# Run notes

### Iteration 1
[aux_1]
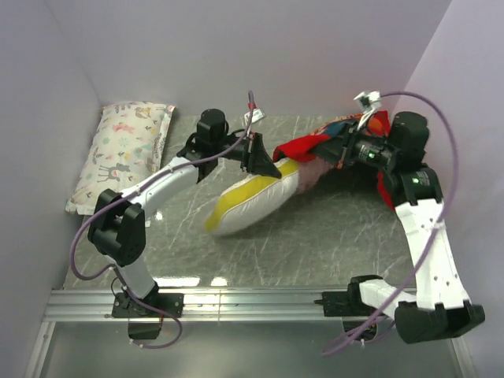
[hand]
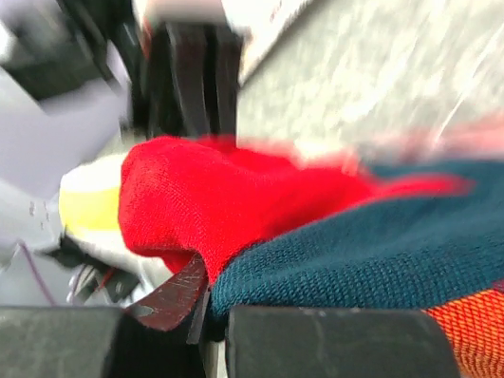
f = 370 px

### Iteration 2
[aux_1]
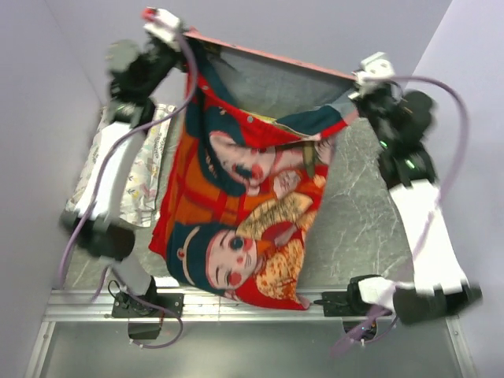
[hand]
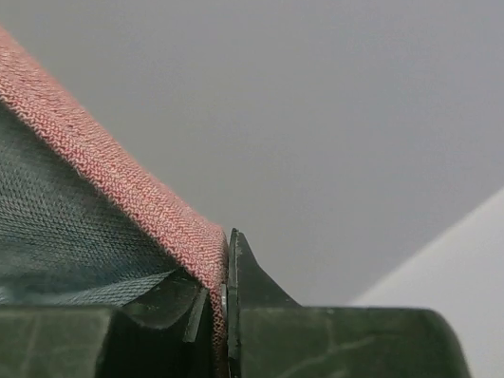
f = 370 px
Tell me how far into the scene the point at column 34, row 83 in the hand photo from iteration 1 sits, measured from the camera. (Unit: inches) 12.2 inches
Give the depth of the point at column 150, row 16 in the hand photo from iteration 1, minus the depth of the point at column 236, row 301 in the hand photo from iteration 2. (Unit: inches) 5.6 inches
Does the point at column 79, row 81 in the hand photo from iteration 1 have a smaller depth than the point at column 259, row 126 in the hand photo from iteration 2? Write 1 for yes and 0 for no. 1
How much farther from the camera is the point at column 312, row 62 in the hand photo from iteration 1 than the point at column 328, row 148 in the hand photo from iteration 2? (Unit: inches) 5.9 inches
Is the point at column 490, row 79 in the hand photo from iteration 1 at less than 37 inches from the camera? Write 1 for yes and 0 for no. 1
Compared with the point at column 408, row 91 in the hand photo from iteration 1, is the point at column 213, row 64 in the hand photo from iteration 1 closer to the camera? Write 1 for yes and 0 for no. 1
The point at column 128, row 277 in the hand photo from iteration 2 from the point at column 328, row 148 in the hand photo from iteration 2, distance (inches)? 16.6 inches
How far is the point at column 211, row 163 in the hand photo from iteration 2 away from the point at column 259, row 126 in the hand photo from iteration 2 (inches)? 3.8 inches
